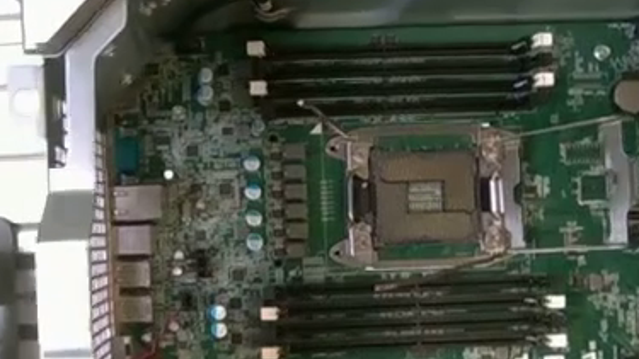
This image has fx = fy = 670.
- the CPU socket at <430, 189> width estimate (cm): 9
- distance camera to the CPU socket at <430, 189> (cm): 36
